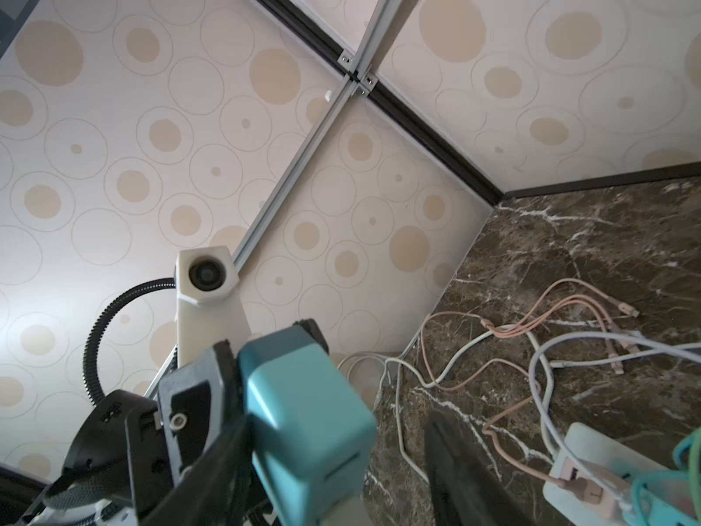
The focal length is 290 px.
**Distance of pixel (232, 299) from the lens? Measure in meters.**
It's about 0.193 m away.

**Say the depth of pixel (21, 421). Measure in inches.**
Estimated at 21.8 in.

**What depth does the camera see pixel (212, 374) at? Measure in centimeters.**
I'd say 9.9 cm.

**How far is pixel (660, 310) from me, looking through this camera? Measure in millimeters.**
Looks like 328 mm.

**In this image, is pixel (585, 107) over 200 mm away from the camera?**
Yep.

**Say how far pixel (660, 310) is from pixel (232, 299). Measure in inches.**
The distance is about 17.0 in.

